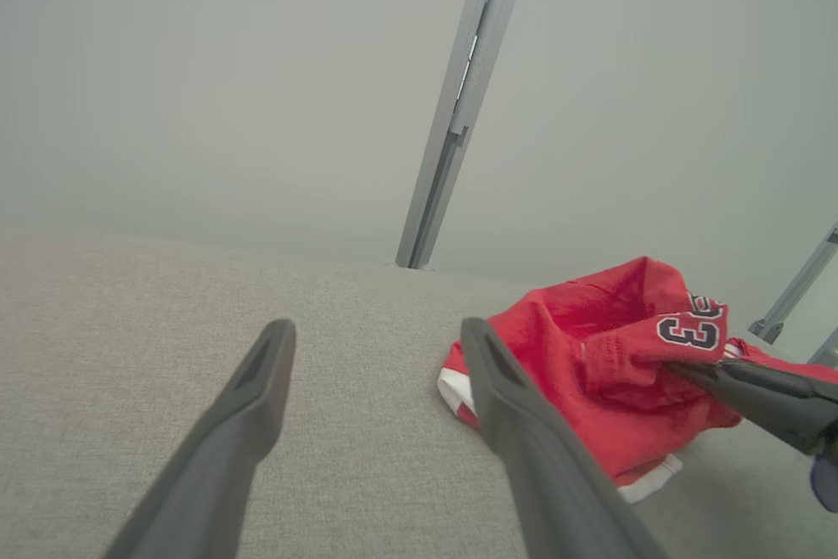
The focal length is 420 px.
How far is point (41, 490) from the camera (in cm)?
17.6
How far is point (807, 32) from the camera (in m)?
0.701
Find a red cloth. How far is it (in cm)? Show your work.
Position in the image: (621, 402)
Edge pixels: (584, 278), (690, 441)
Size in the image = √((690 - 584)² + (441 - 278)²) = 194 px
Actual size ≈ 12.2 cm
Depth = focal length · actual size / size in the image = 420 · 12.2 / 194 = 26.4 cm
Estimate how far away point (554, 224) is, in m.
0.834
